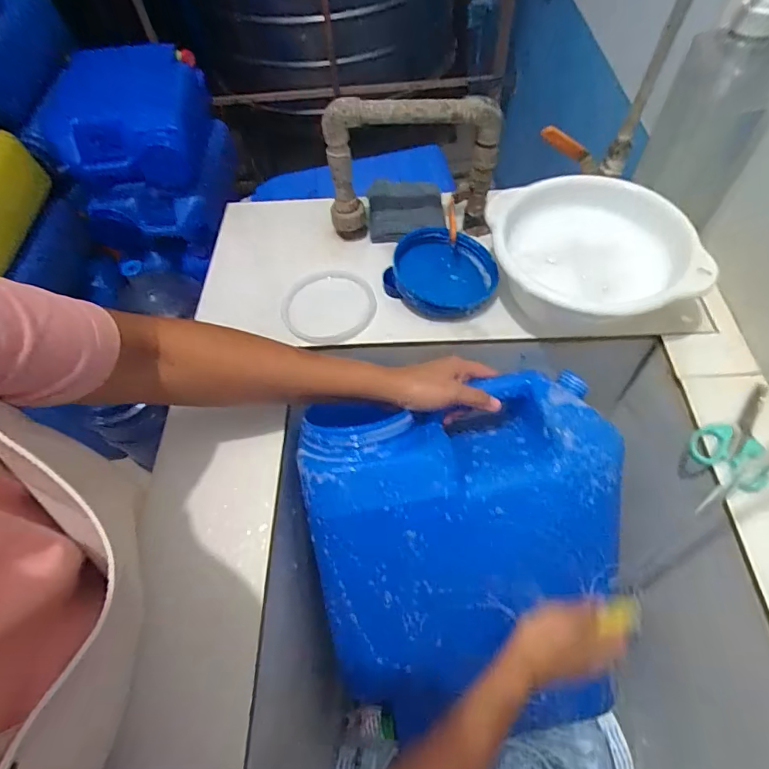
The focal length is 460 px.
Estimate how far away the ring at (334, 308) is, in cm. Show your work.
Edge pixels: (280, 308), (377, 308)
Actual size ≈ 11.7 cm
Size in the image = 377 - 280 = 97 px
Depth = focal length · actual size / size in the image = 460 · 11.7 / 97 = 55.5 cm
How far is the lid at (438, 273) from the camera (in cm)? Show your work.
Edge pixels: (391, 273), (498, 273)
Actual size ≈ 12.8 cm
Size in the image = 498 - 391 = 107 px
Depth = focal length · actual size / size in the image = 460 · 12.8 / 107 = 55.0 cm
